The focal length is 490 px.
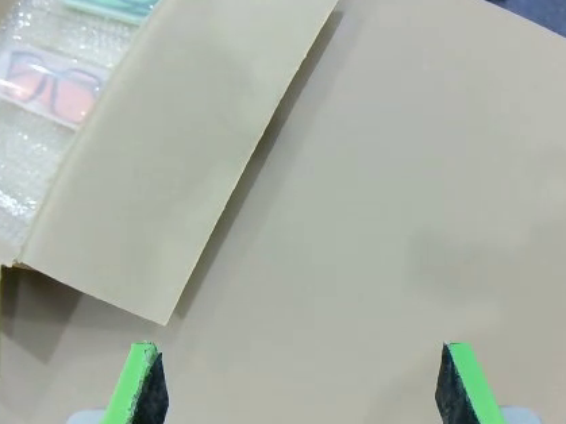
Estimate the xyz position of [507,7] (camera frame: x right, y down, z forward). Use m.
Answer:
(0.724, -0.690, 1.402)

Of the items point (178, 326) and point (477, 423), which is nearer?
point (477, 423)

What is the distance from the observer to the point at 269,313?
1.284ft

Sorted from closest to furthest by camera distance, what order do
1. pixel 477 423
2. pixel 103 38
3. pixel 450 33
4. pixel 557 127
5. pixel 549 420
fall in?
pixel 477 423, pixel 549 420, pixel 557 127, pixel 450 33, pixel 103 38

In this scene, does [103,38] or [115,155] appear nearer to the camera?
[115,155]

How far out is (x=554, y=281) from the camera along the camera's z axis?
367 millimetres

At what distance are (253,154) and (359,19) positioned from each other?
166 millimetres

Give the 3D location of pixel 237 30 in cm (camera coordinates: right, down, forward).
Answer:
(-4.0, -14.8, 38.0)

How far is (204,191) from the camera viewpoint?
0.382m

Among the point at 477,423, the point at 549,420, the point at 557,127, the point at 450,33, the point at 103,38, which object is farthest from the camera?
the point at 103,38

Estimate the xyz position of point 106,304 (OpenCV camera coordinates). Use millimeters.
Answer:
(-158, 80, 410)

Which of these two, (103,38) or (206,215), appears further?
(103,38)

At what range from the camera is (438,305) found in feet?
1.235

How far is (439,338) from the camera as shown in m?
0.371

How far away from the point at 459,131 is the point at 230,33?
0.213m

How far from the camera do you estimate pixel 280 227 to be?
0.405m

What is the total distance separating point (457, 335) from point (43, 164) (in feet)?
1.346

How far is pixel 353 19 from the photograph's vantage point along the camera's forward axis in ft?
1.439

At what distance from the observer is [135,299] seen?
1.198 ft

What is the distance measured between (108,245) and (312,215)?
0.166 m

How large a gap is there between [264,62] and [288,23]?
0.142ft

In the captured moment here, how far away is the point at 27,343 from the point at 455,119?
0.447 meters

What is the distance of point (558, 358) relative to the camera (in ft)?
1.159
